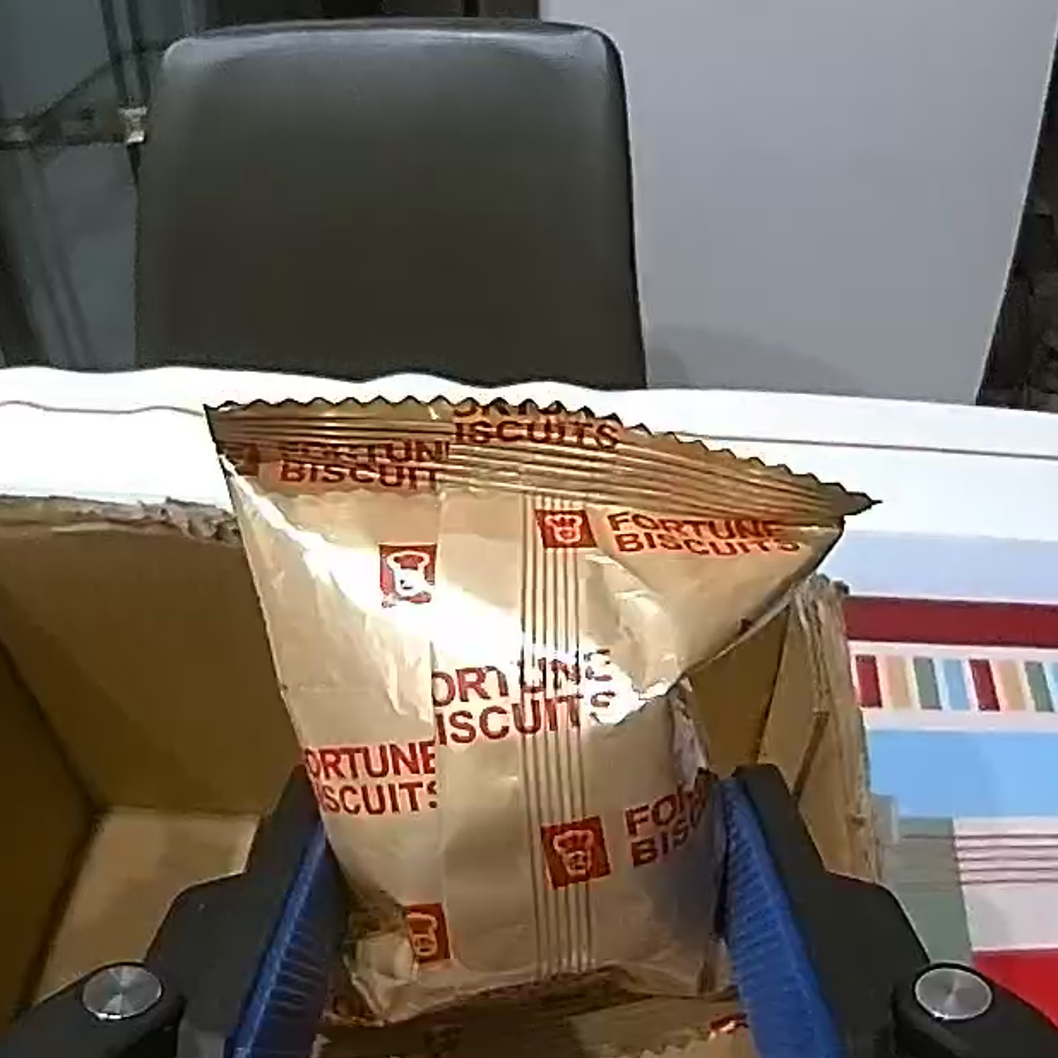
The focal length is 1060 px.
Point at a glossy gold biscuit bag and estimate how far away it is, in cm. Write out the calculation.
Location: (493, 593)
Opposite edges: (533, 407), (587, 981)
Apparent size = sqrt((587 - 533)**2 + (981 - 407)**2) = 577 px
Actual size ~ 5.7 cm
Depth = focal length * actual size / apparent size = 1060 * 5.7 / 577 = 10.5 cm
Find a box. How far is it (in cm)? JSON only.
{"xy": [74, 731], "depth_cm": 31.2}
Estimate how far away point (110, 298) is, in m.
1.587
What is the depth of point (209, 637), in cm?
26.9
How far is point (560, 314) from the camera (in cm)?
74.9
